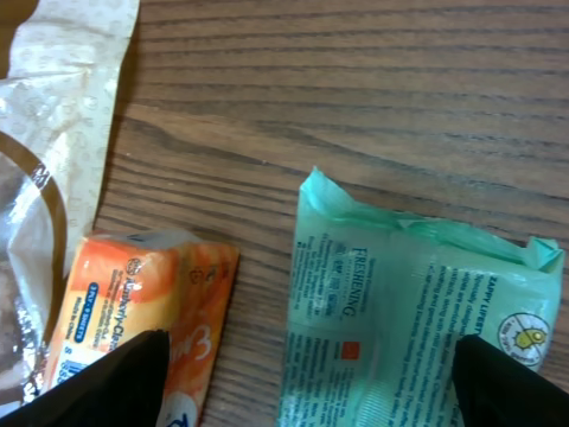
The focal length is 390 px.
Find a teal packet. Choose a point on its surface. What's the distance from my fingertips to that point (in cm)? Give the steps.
Where the fingertips would meet: at (312, 353), depth: about 9.5 cm
Teal packet: at (409, 280), depth: about 10.3 cm
Ahead = object depth - fingertip depth = 10.3 - 9.5 = 0.8 cm
Right of the fingertips: about 2.6 cm
Down from the fingertips: about -1.6 cm
Straight-line distance = sqrt(ahead^2 + right^2 + down^2) = sqrt(0.8^2 + 2.6^2 + (-1.6)^2) = 3.2 cm
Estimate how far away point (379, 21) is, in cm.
13.7
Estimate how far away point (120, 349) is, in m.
0.080
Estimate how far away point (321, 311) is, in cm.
10.8
